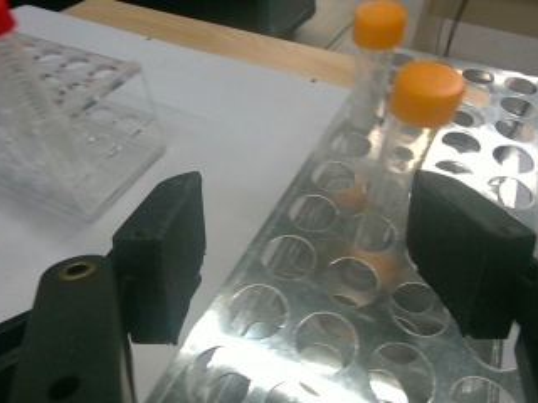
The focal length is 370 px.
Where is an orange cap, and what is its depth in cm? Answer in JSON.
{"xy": [375, 29], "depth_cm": 14.3}
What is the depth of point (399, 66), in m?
0.228
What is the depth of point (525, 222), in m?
0.137
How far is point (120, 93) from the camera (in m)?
0.334
